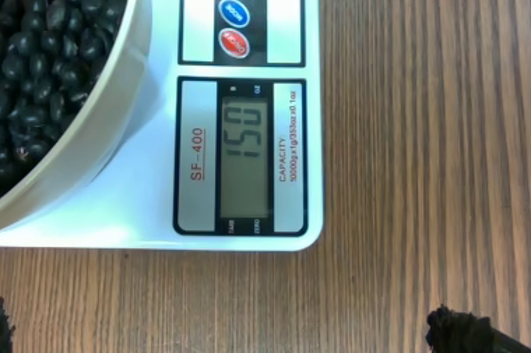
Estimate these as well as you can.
<question>Please state the horizontal and vertical adjustment that aligns the gripper's axis with the display at (245, 109).</question>
<answer>7 millimeters to the right, 10 millimeters up</answer>
<question>Forward gap along the tool axis between gripper tips and the display at (245, 109)?</question>
<answer>116 millimeters</answer>
<question>I need to line up with the scale at (207, 184). How far sideways?</question>
<answer>9 millimeters to the left</answer>
<question>For this image, determine the depth of the scale at (207, 184).</question>
<answer>190 millimeters</answer>
